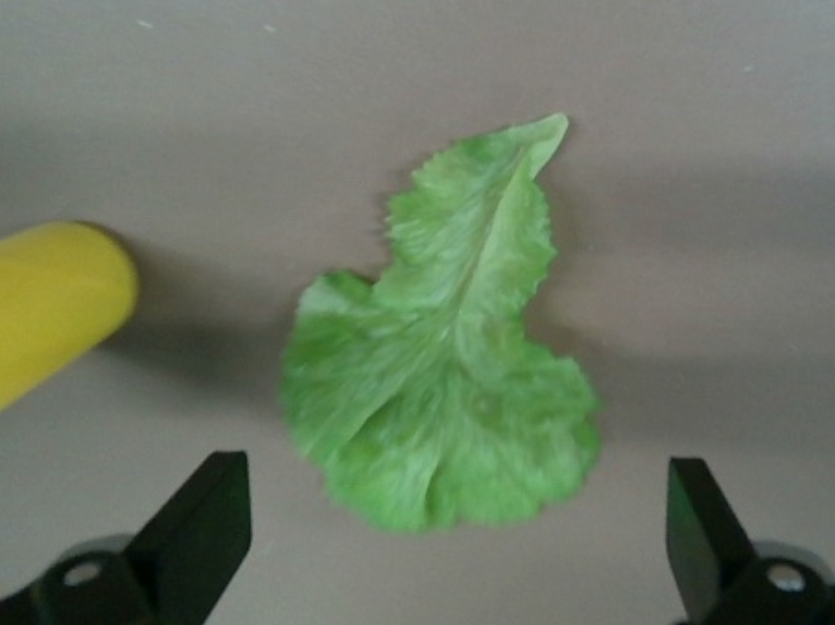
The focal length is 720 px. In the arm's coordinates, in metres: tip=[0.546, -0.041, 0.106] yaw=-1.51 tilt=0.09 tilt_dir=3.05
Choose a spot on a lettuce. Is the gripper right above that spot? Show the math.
Lettuce: pixel (441, 358)
Spot straight below the gripper: (481, 335)
Error right in the picture ~ -0.015 m
Error up in the picture ~ -0.014 m
Picture right, in the arm's axes = (cos(yaw), sin(yaw)) = (cos(-1.51), sin(-1.51)) = (0.061, -0.998)
Picture up, in the arm's axes = (-sin(yaw), cos(yaw)) = (0.998, 0.061)
Move = error right * picture right + error up * picture up = -0.015 * (0.061, -0.998) + (-0.014) * (0.998, 0.061) = (-0.015, 0.014) m
Goal = tip + move = (0.546, -0.041) + (-0.015, 0.014) = (0.531, -0.027) m
Length of the move = sqrt((-0.015)**2 + 0.014**2) = 0.021 m
Lined up (within 0.02 m)? 0.021 >= 0.02, so no
